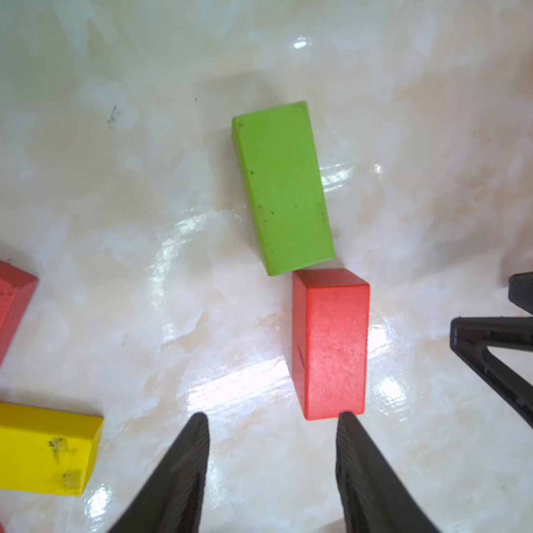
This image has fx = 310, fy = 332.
the green block at x=273, y=135 breadth: 3 cm.
distance camera to the green block at x=273, y=135: 12 cm.
depth to the yellow block at x=15, y=447: 14 cm.
